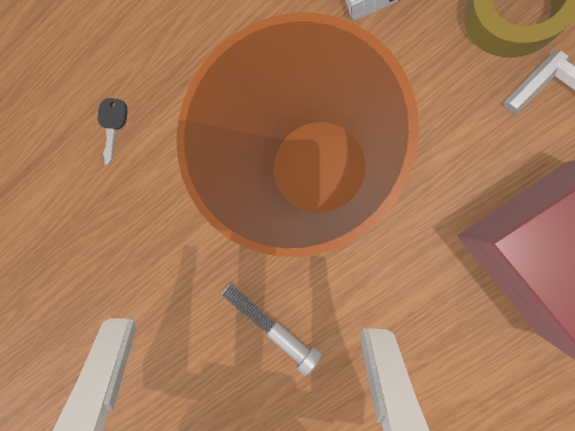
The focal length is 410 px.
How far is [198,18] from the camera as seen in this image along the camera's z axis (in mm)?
253

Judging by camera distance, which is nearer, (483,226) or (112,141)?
(483,226)

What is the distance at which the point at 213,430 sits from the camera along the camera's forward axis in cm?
25.1

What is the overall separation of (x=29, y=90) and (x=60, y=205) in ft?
0.282

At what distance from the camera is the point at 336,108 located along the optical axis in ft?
0.685

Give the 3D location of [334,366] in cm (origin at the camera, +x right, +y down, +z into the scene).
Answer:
(2.6, 8.7, 23.8)

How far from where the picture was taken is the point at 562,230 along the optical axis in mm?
162

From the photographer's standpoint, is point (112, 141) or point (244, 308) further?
point (112, 141)

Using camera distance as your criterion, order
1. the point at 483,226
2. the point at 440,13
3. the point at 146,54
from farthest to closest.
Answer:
the point at 146,54 > the point at 440,13 > the point at 483,226

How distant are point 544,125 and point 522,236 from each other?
8.8 centimetres

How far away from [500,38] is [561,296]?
0.123 metres

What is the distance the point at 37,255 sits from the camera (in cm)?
27.4

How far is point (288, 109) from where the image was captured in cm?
20.9

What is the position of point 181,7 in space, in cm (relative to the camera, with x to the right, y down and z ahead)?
(-6.8, -13.2, 25.5)

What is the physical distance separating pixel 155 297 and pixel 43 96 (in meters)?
0.162

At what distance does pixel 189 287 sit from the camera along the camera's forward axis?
254 millimetres

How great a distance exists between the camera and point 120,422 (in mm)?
262
